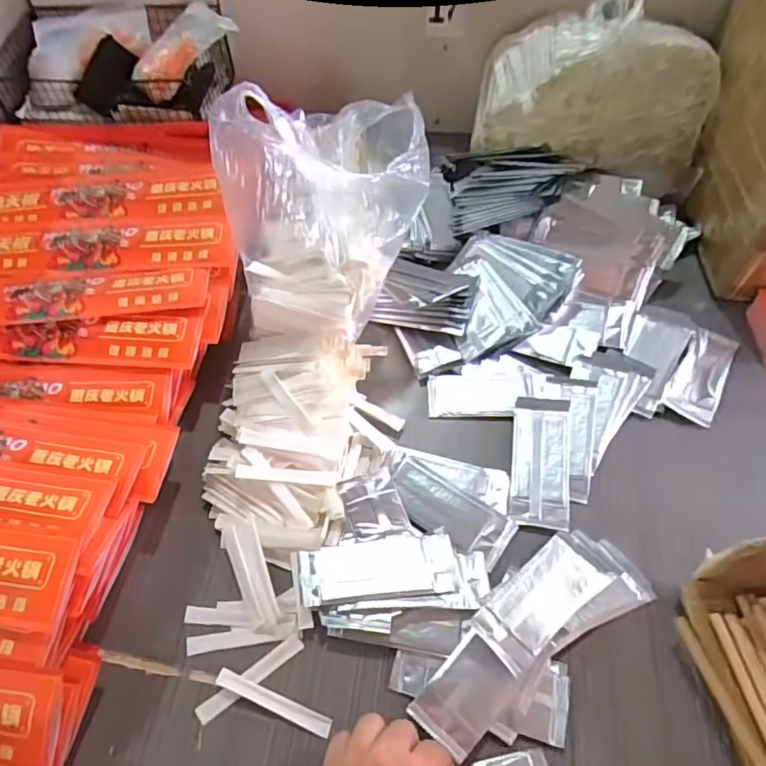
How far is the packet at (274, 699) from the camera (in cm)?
41.3
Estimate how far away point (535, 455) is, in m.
0.50
